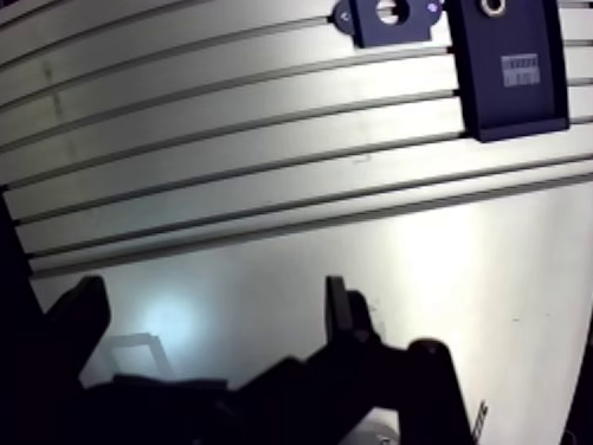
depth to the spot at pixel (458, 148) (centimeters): 50.2
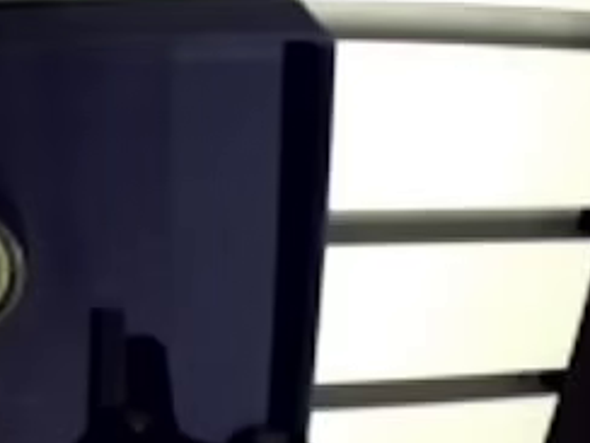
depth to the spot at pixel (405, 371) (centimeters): 24.3
